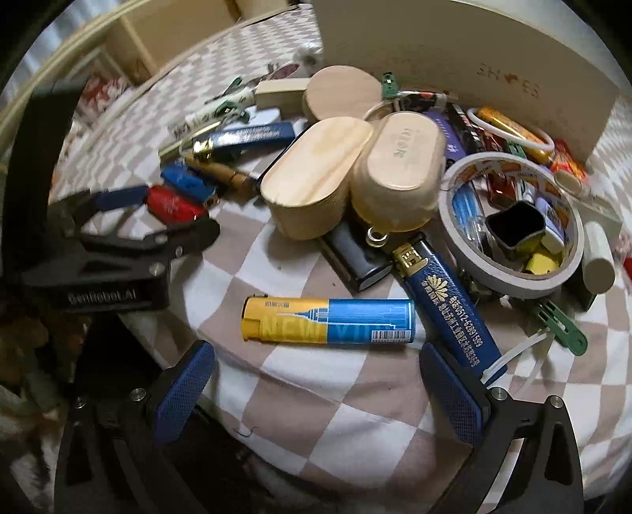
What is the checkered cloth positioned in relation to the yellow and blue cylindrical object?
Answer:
The checkered cloth is beneath the yellow and blue cylindrical object.
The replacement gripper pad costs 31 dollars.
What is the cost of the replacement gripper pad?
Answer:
The replacement gripper pad costs 31 dollars.
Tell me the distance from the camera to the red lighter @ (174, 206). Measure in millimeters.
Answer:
149 mm
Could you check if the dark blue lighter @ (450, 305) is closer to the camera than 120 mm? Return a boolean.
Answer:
True
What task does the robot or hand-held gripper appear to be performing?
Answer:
Picking up small objects from a cluttered table.
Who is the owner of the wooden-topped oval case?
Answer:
Cannot tell from the photo.
